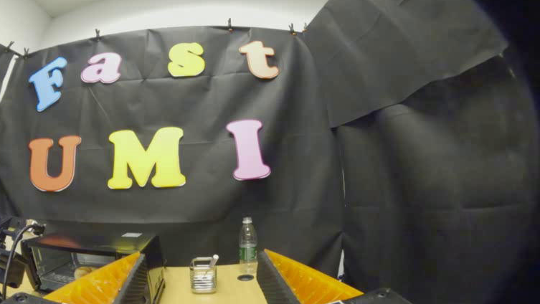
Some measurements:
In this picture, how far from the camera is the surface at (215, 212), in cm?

92.7 centimetres

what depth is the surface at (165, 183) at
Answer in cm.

89.6 centimetres

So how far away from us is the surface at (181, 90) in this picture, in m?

1.030 metres

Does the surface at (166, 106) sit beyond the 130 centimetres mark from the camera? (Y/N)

N

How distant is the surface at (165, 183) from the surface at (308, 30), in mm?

1308 millimetres

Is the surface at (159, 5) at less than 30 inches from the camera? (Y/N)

N

